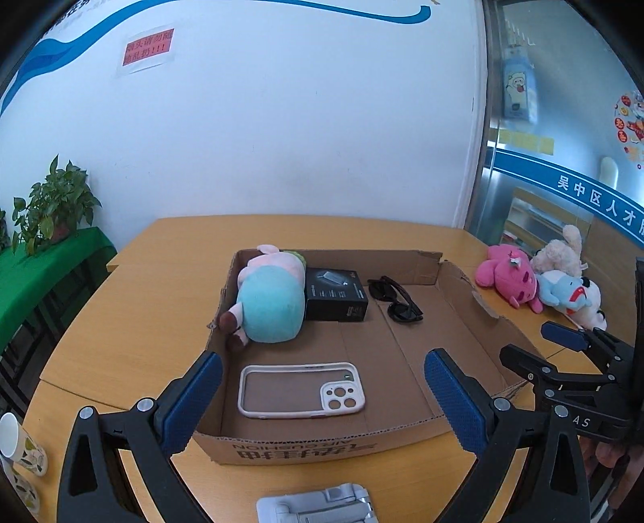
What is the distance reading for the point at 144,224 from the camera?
86.3 centimetres

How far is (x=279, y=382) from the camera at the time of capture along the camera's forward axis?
0.30m

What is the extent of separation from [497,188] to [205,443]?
133.1 centimetres

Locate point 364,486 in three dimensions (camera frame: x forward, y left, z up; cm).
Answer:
(19.0, -4.4, -22.0)

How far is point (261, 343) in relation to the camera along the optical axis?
0.36 metres

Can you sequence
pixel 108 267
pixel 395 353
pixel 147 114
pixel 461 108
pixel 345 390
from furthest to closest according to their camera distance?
1. pixel 461 108
2. pixel 147 114
3. pixel 108 267
4. pixel 395 353
5. pixel 345 390

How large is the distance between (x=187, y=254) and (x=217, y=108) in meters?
0.57

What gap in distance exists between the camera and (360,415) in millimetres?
269

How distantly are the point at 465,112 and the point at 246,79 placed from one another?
3.118 ft

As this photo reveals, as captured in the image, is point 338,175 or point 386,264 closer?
point 386,264

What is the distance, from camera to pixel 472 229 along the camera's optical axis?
109.9cm

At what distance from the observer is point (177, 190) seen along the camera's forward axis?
83.3 cm

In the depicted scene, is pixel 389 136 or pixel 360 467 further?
pixel 389 136

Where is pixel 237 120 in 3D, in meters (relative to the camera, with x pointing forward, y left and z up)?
(0.748, 0.313, 0.573)

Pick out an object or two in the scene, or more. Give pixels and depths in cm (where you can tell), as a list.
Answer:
- black box (336,301): 40.0 cm
- phone case (301,389): 29.7 cm
- grey stand (317,502)
- cardboard tray (463,289): 44.8 cm
- plush pig (270,297): 31.9 cm
- paper cup (21,444)

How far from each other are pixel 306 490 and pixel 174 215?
40.46 inches

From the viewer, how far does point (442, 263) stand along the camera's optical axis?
52.8 centimetres

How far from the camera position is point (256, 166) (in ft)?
2.79
